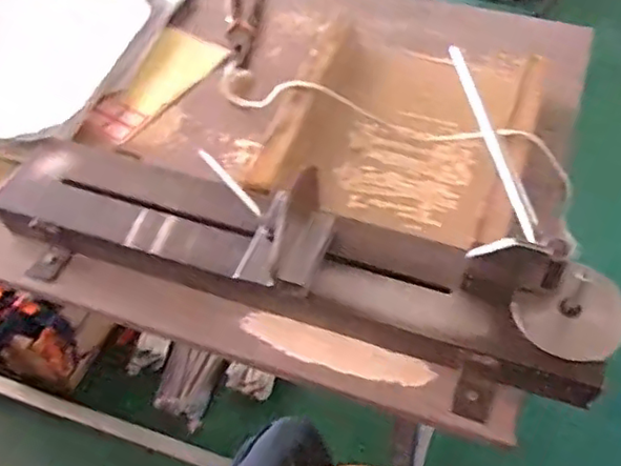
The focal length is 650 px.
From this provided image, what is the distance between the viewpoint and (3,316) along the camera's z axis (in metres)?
1.172

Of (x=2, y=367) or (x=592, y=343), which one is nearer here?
(x=592, y=343)

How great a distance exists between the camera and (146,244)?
2.043 feet

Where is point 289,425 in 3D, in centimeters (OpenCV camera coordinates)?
(-2.3, 23.1, 80.3)

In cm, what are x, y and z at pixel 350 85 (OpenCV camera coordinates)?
(5.0, -17.9, 77.9)

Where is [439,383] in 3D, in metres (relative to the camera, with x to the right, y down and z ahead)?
(0.116, 0.132, 0.574)

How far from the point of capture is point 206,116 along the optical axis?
0.783 m

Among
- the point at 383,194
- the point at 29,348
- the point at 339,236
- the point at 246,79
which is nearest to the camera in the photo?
the point at 339,236

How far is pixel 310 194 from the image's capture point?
1.949 ft

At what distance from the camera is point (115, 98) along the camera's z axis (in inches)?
31.47

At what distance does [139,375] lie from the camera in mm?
1283

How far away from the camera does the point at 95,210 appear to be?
0.643 m

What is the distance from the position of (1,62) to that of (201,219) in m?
0.389

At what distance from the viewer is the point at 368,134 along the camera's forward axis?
73.5 centimetres

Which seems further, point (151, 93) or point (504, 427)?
point (151, 93)

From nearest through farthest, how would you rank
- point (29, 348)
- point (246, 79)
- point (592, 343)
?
point (592, 343)
point (246, 79)
point (29, 348)

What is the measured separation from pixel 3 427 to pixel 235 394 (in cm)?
44.8

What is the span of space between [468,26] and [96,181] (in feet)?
1.772

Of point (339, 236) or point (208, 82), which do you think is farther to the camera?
point (208, 82)

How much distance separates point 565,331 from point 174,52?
1.902ft

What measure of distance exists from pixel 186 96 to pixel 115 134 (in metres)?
0.099

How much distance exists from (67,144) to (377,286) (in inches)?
14.92

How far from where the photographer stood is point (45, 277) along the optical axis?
0.675 metres
